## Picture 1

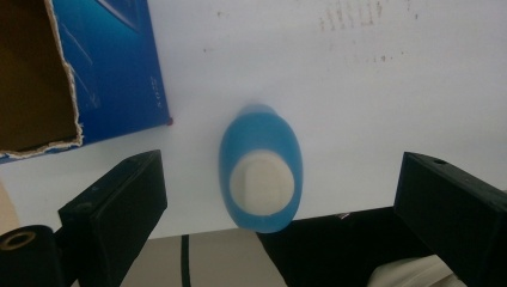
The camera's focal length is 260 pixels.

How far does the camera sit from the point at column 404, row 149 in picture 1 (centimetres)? About 34.3 centimetres.
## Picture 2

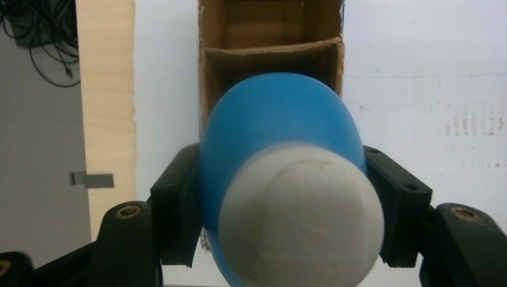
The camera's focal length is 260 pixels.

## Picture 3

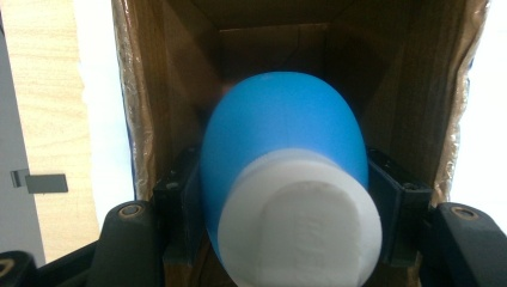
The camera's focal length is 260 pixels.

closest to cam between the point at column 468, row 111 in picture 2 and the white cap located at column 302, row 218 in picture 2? The white cap located at column 302, row 218 in picture 2.
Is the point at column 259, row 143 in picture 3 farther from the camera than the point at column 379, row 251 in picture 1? Nope.
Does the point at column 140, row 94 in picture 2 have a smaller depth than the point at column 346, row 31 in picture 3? Nope.
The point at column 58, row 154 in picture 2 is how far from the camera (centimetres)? About 105.4 centimetres.
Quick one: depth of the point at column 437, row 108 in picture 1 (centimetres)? About 33.7 centimetres.
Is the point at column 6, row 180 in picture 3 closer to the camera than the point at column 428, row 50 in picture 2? Yep.
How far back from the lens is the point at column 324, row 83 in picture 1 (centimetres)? About 32.6 centimetres.
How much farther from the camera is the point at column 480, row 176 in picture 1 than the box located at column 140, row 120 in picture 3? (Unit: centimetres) 27.2 centimetres.
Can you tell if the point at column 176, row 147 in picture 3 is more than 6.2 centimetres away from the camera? Yep.
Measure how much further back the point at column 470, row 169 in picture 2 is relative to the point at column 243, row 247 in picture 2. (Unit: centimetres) About 30.2 centimetres.
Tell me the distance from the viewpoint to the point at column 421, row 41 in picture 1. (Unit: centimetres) About 32.5 centimetres.
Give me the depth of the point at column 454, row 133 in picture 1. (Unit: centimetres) About 34.1 centimetres.
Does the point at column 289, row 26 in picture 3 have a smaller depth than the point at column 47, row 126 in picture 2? Yep.
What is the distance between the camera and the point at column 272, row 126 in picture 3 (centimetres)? About 7.6 centimetres.
